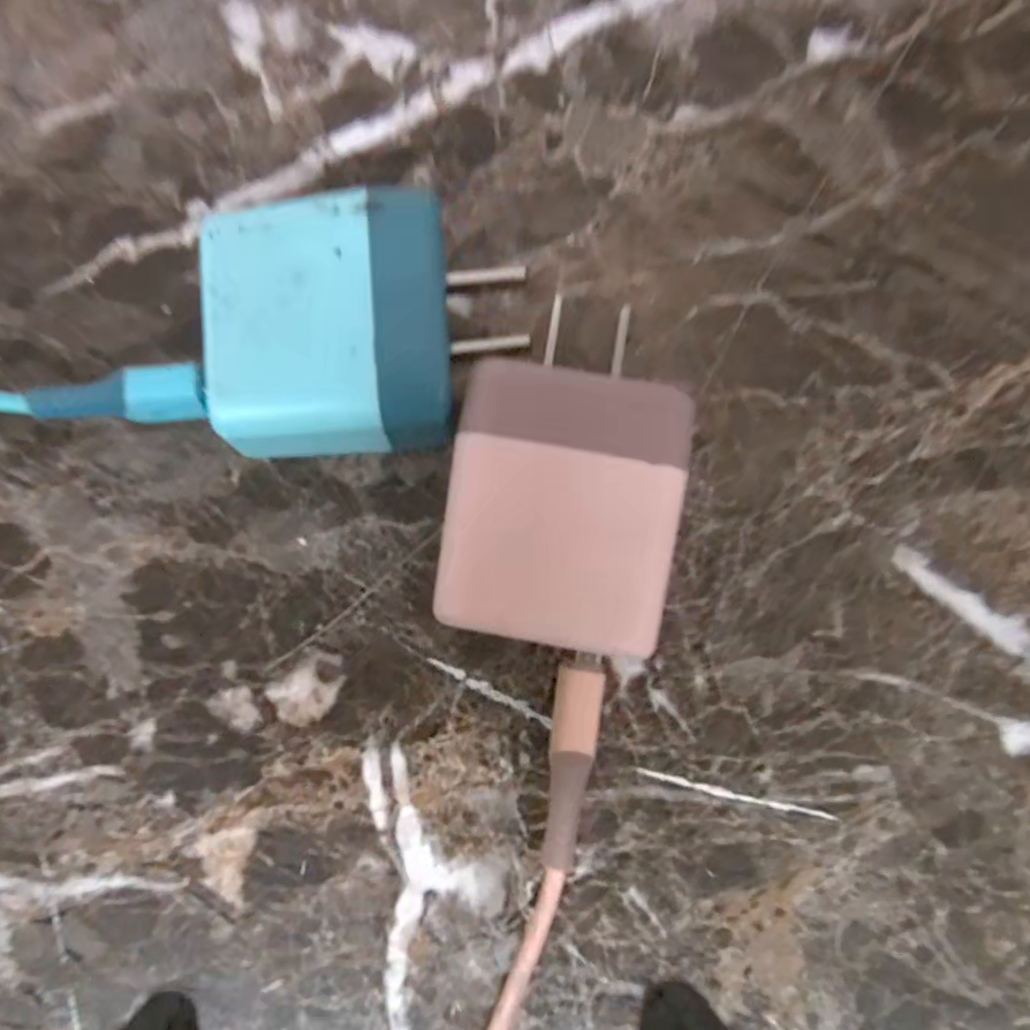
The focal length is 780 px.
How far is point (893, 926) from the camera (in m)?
0.153
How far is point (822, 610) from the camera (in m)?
0.157
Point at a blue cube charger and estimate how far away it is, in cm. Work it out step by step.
Location: (323, 322)
Endpoints: (203, 330), (446, 316)
Span in the image = sqrt((446 - 203)^2 + (330 - 316)^2) = 243 px
Actual span ≈ 4.4 cm
Depth = focal length * actual span / span in the image = 780 * 4.4 / 243 = 14.1 cm
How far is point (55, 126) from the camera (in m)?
0.170
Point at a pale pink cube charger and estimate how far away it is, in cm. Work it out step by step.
Location: (562, 515)
Endpoints: (542, 643), (585, 372)
Span in the image = sqrt((585 - 542)^2 + (643 - 372)^2) = 274 px
Actual span ≈ 4.5 cm
Depth = focal length * actual span / span in the image = 780 * 4.5 / 274 = 12.8 cm
